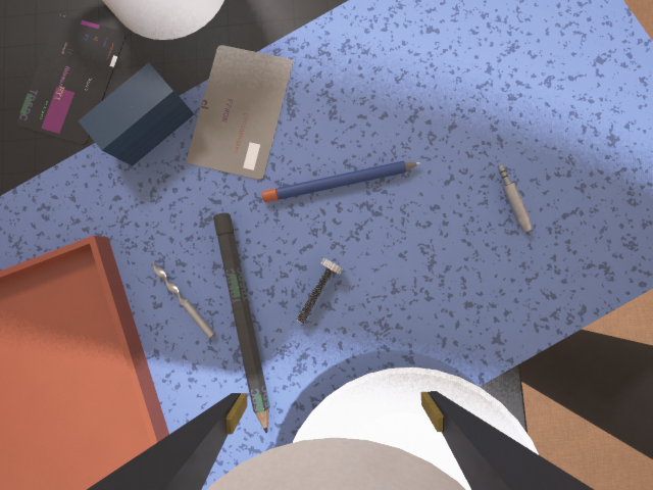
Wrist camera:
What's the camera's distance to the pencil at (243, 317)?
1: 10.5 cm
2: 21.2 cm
2
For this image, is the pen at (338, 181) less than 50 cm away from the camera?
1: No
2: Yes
2
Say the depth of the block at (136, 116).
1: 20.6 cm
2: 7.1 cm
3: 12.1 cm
1
